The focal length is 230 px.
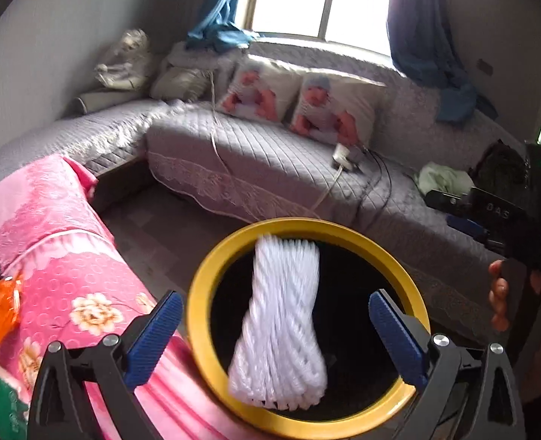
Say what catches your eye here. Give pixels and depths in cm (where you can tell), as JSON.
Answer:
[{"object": "bin", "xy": [202, 342], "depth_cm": 17.4}, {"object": "pink cloth", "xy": [70, 267]}, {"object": "foam net", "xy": [279, 323]}]

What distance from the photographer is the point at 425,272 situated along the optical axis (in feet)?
1.926

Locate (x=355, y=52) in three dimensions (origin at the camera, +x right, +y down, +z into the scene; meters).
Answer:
(0.546, -1.106, 1.147)

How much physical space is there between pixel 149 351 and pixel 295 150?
32.22 inches

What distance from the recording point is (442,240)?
0.537 m

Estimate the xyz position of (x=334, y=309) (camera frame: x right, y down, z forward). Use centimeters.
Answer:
(9.4, 13.3, 31.8)

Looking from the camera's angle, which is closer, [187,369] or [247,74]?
[187,369]

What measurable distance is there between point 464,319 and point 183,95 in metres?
1.836

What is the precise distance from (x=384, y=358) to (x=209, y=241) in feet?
2.869

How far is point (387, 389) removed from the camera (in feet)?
0.539

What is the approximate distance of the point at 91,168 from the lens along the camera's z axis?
30.38 inches

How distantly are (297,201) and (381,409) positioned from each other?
23.52 inches

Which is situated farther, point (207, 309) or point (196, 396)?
point (207, 309)

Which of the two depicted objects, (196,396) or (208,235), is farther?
(208,235)

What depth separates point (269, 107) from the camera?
1040 mm

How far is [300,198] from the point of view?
2.239 ft

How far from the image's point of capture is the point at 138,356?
0.064 m

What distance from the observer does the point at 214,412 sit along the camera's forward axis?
12.4cm
